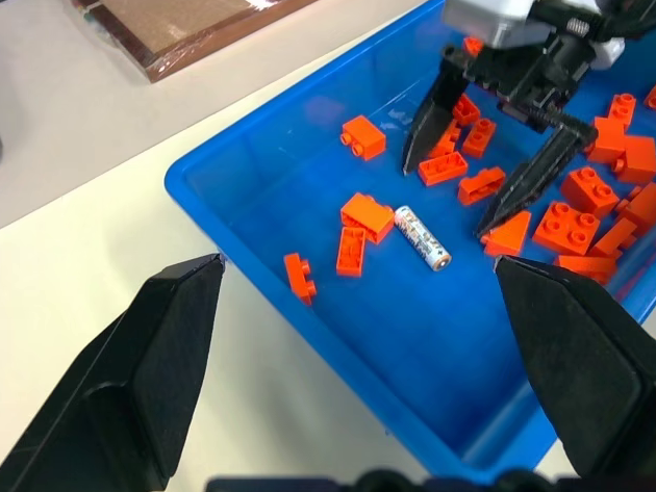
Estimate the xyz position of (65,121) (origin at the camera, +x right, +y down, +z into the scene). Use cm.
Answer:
(-23.3, -11.1, 36.0)

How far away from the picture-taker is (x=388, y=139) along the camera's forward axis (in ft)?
1.002

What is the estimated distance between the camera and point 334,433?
0.686ft

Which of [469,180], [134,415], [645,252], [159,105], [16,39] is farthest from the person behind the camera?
[16,39]

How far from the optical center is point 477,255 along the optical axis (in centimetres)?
24.7

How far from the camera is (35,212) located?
0.307m

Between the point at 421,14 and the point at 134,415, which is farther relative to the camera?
the point at 421,14

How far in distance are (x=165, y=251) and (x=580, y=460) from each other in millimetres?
261

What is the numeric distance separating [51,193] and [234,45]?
214 millimetres

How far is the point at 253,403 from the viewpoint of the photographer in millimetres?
221

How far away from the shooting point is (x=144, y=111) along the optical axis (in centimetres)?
35.7

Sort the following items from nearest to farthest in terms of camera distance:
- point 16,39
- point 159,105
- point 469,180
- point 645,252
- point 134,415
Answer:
point 134,415 → point 645,252 → point 469,180 → point 159,105 → point 16,39

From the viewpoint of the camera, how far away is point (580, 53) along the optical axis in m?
0.207

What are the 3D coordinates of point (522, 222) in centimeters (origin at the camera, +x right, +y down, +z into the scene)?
(11.5, -1.4, 24.3)

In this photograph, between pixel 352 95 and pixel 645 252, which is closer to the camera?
pixel 645 252

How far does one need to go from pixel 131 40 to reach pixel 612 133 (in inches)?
16.59

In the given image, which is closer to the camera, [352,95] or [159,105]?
[352,95]

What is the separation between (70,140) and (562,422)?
0.397 m

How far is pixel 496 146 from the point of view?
0.956ft

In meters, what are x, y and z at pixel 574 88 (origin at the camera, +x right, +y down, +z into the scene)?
(0.129, -0.082, 0.213)

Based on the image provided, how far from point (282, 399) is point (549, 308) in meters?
0.171

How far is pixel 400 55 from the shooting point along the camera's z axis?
306 mm

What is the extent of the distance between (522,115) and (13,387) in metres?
0.335
